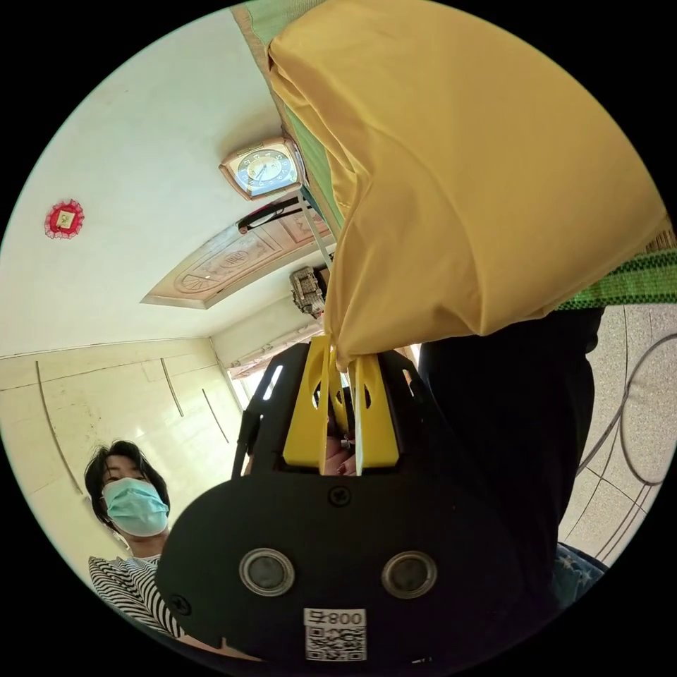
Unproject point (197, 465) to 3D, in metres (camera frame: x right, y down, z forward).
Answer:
(-2.026, 1.715, 2.034)

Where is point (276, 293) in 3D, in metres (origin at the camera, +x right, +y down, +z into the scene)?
(-1.010, -0.785, 2.943)

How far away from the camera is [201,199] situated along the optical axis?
0.77 meters

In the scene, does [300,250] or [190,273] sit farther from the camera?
[300,250]

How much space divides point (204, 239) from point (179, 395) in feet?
7.89

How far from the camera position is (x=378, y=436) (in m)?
0.07

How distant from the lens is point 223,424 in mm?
2910

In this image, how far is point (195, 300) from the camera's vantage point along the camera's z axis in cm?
208.3

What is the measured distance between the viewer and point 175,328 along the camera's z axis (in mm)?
2323

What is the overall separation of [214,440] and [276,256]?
9.434 ft

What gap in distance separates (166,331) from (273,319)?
5.771 ft

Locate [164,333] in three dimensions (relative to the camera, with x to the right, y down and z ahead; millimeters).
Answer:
(-2586, -158, 2222)

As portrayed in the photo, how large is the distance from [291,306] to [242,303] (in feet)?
2.70

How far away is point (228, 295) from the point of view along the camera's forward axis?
88.80 inches

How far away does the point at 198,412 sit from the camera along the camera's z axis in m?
2.52

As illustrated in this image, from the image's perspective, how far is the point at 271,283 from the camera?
2487 mm

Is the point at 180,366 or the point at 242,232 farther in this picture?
the point at 180,366

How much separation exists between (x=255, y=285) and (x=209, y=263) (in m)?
0.82

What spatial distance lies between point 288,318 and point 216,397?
190.7cm

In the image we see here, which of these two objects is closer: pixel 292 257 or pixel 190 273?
pixel 190 273

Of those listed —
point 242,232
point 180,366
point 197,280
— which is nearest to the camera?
point 242,232

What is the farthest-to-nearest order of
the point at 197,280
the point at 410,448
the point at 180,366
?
the point at 180,366
the point at 197,280
the point at 410,448

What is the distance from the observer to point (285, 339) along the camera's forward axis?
3229mm
